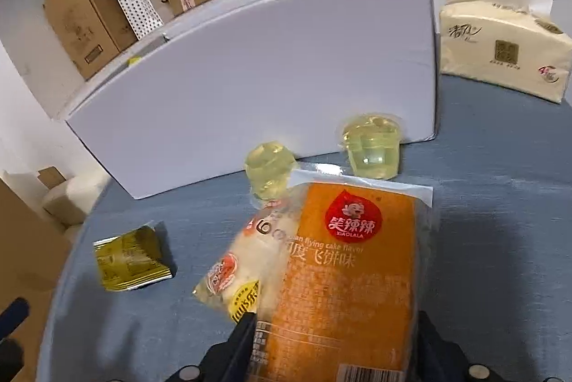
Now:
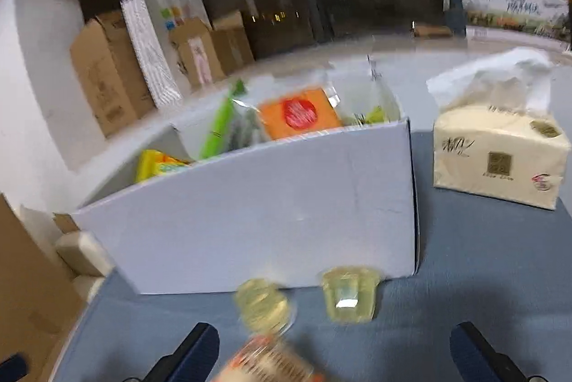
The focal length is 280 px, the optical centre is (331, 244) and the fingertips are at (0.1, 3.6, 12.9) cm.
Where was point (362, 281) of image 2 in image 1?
[386, 132]
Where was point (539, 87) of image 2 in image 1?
out of view
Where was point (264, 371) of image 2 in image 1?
[283, 233]
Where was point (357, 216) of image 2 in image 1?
[379, 68]
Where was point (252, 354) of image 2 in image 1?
[268, 218]
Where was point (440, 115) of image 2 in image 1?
[446, 6]
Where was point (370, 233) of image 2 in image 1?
[392, 87]
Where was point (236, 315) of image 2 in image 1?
[246, 190]
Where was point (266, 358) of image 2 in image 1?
[284, 220]
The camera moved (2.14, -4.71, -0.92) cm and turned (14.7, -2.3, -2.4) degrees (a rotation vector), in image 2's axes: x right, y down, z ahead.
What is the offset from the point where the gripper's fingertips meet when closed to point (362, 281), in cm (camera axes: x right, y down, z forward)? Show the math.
Same point in image 1: (386, 132)
Lens distortion: too large to triangulate
Depth by eye ≈ 17.2 cm
Right of the camera = (x - centre x) * depth / focal length = (362 - 331) * 17.2 / 280 = 1.9 cm
Down from the camera = (y - centre y) * depth / focal length = (281 - 244) * 17.2 / 280 = 2.3 cm
From the fingertips = (right, down, depth) - fingertips = (1.9, 2.3, 17.2) - (0.1, 3.6, 12.9) = (1.8, -1.3, 4.3) cm
Between the fingers? no
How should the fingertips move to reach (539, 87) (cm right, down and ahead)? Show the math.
Same point in image 1: out of view, so can't triangulate
Depth by eye ≈ 17.1 cm
Right of the camera ≈ 19.1 cm
Down from the camera ≈ -14.3 cm
From the fingertips = (right, down, depth) - fingertips = (19.1, -14.3, 17.1) - (0.1, 3.6, 12.9) = (19.0, -17.9, 4.2) cm
Between the fingers? no
